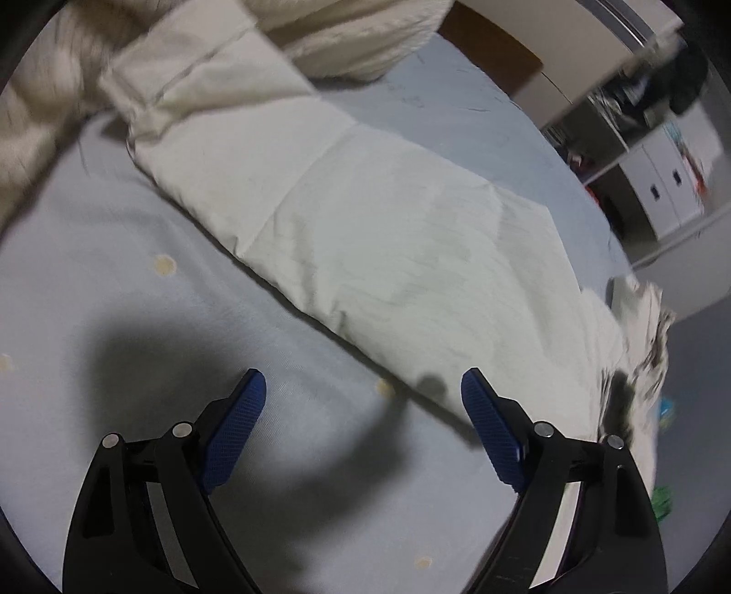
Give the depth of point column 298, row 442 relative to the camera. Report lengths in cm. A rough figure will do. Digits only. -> 11
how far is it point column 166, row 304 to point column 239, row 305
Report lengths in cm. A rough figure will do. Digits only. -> 4
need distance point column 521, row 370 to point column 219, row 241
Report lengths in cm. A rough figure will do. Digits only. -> 19
